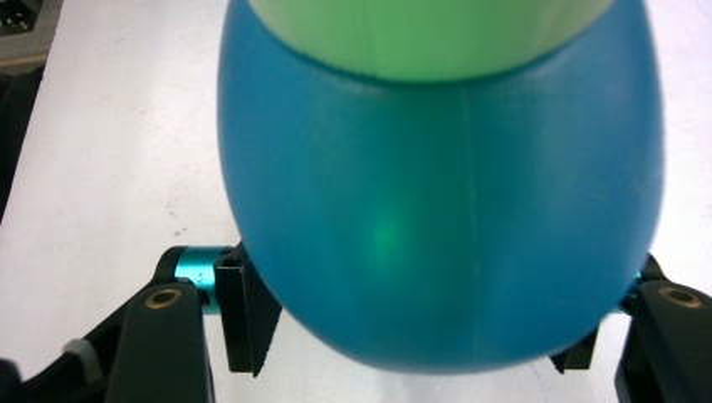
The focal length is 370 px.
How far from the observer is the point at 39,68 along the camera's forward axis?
12.85 inches

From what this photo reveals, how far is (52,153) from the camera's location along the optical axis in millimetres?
255

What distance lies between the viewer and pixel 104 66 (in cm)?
28.4

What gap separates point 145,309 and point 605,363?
0.195 metres

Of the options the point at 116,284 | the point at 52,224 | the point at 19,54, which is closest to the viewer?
the point at 116,284

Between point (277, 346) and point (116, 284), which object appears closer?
point (277, 346)

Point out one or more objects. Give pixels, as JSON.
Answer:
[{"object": "bottle", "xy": [440, 209]}]

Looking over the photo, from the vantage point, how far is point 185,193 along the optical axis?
230 millimetres

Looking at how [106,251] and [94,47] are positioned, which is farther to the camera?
[94,47]

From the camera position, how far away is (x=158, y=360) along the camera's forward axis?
0.055m

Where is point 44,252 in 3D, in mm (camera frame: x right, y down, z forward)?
(-193, 32, 224)

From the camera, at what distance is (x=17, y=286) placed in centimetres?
21.7

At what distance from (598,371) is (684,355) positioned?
139 mm

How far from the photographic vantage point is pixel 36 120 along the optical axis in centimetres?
26.9

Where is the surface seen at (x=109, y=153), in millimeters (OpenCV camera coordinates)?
(-169, -33, 249)

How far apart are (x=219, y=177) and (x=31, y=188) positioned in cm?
13.3

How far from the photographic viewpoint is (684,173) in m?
0.202

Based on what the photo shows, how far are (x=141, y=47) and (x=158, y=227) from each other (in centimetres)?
16.0
